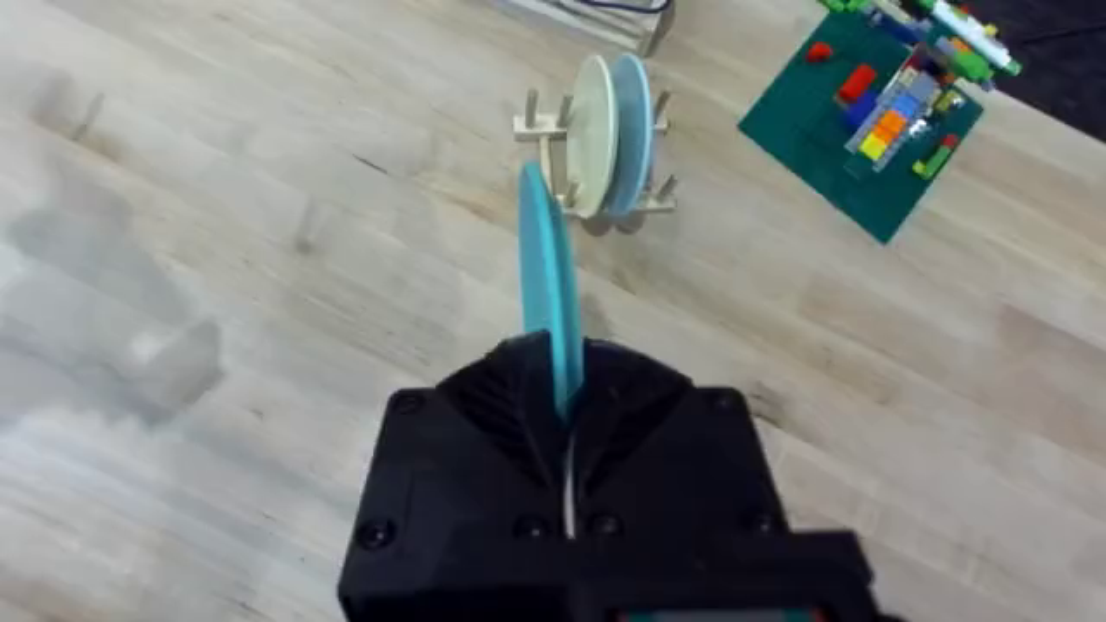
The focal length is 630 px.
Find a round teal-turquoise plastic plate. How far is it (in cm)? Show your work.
Location: (628, 69)
Edges: (626, 215), (634, 56)
Size in the image = sqrt((634 - 626)**2 + (215 - 56)**2) = 159 px
Physical size ~ 10.6 cm
Depth = focal length * physical size / size in the image = 630 * 10.6 / 159 = 42.0 cm
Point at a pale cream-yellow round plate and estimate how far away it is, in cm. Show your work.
Location: (593, 113)
Edges: (590, 217), (594, 56)
Size in the image = sqrt((594 - 590)**2 + (217 - 56)**2) = 161 px
Physical size ~ 11.1 cm
Depth = focal length * physical size / size in the image = 630 * 11.1 / 161 = 43.4 cm
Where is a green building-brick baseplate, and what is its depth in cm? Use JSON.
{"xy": [792, 123], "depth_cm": 54.1}
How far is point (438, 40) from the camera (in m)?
0.530
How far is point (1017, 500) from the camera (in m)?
0.512
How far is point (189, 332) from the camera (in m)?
0.480
